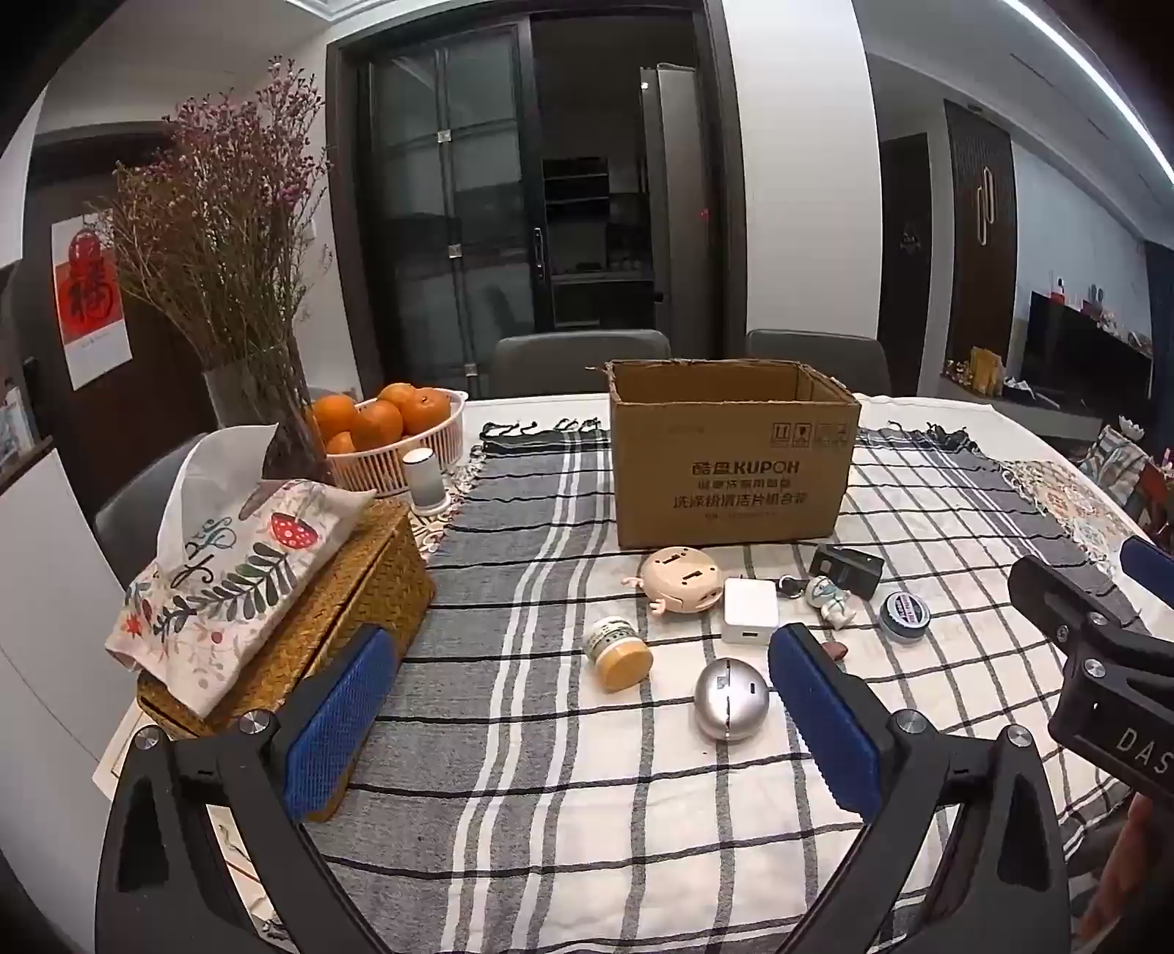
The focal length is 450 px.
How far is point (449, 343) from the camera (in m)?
1.753
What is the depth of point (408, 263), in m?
1.570
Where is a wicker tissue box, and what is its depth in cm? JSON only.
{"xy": [376, 581], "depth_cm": 30.6}
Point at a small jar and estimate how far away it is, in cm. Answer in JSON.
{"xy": [621, 657], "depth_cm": 28.8}
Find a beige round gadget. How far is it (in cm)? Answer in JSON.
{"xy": [679, 577], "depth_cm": 35.2}
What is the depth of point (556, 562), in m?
0.436
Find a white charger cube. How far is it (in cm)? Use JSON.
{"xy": [752, 601], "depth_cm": 33.9}
